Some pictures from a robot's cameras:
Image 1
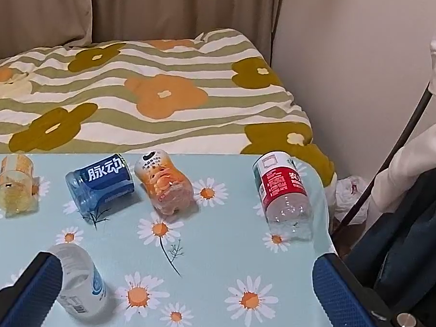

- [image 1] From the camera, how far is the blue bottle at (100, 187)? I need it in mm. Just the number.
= 392
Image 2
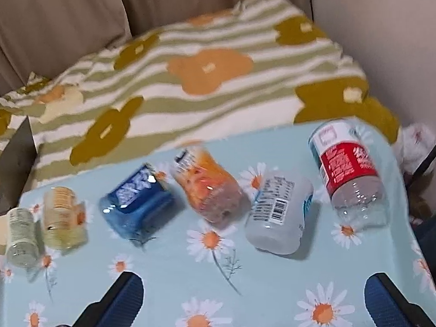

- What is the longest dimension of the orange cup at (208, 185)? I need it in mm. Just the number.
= 104
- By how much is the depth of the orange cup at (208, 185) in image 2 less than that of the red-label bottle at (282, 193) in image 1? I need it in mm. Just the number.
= 99
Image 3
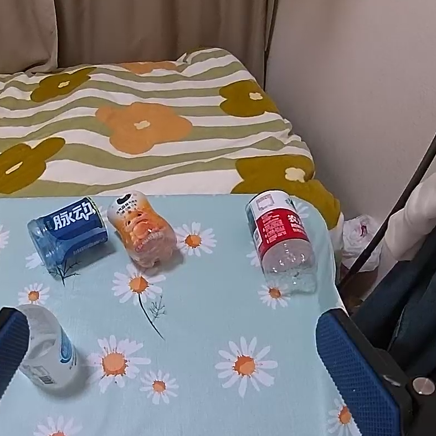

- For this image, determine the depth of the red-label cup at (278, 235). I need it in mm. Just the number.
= 378
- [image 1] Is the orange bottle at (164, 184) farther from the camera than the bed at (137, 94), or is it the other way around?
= bed
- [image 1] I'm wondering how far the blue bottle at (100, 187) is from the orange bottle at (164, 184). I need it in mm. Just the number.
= 88
